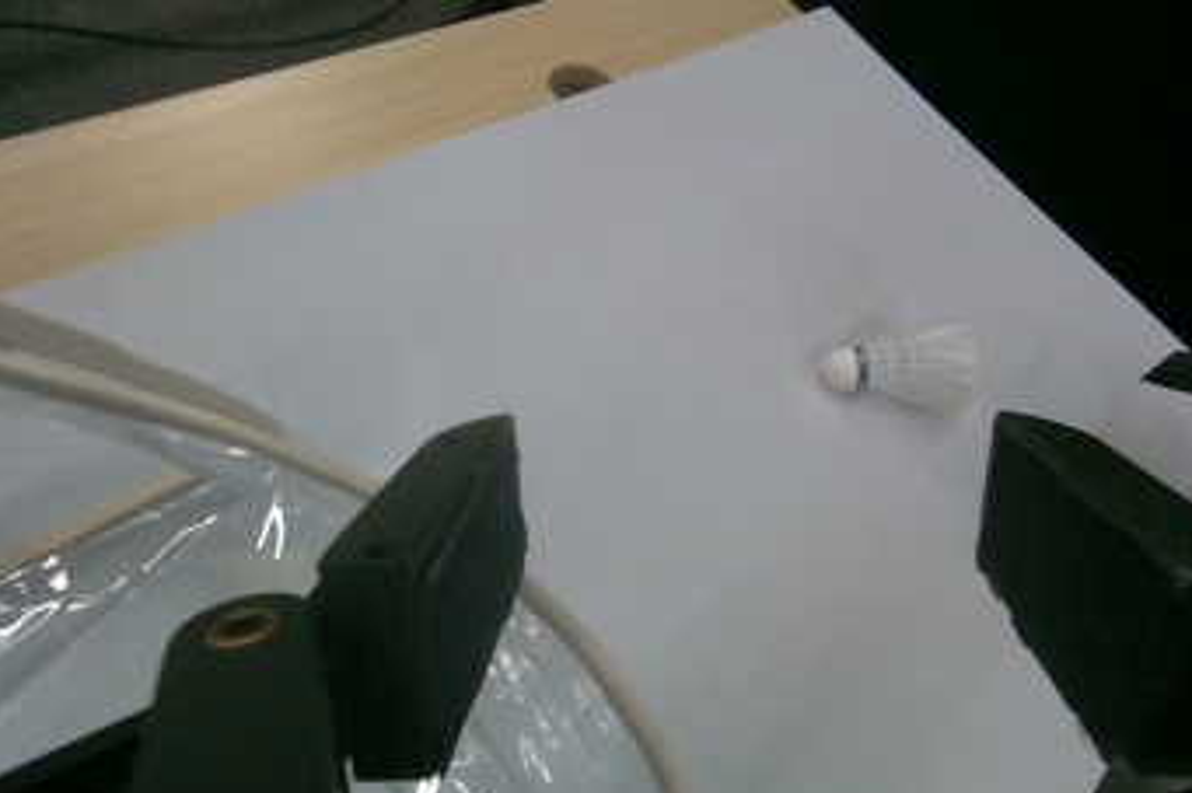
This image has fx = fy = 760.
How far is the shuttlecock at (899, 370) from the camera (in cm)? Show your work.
Actual span ≈ 8.6 cm
Opposite edges: (819, 370), (977, 370)
Apparent span = 977 - 819 = 158 px
Depth = focal length * actual span / apparent span = 760 * 8.6 / 158 = 41.4 cm
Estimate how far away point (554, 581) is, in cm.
34.5
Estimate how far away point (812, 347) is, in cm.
45.8
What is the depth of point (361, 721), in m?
0.07
